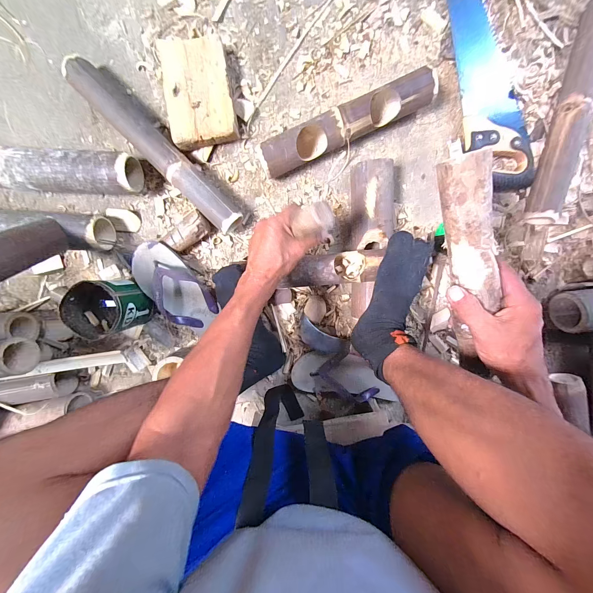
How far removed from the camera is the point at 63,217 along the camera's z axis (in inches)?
19.20

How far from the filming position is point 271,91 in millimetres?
488

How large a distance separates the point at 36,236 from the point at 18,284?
0.715 ft

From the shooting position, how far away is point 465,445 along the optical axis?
0.227m

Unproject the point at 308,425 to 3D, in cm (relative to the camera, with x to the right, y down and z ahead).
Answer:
(1.9, 19.9, 40.6)

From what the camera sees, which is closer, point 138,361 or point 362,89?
point 362,89

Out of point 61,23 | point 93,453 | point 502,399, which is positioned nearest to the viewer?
point 502,399

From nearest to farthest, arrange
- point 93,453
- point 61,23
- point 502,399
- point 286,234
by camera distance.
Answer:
1. point 502,399
2. point 93,453
3. point 286,234
4. point 61,23

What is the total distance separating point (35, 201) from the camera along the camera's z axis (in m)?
0.530

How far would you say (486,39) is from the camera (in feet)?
1.548

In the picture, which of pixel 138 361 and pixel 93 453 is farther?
pixel 138 361

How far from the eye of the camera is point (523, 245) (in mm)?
516

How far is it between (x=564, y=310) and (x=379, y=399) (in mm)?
401

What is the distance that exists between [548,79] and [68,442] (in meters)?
0.904

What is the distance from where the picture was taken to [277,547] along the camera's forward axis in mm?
215

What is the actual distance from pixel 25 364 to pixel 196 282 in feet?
1.091

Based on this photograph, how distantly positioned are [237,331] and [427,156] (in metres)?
0.493

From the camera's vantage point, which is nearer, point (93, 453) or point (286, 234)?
point (93, 453)

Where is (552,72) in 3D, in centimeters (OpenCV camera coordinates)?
(46.1, -40.4, 47.5)

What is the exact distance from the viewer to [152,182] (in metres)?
0.516

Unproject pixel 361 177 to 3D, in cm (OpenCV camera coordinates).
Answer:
(11.7, -21.2, 47.0)

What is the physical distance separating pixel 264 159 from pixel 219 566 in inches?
20.29

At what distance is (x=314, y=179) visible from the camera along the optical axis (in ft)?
1.703
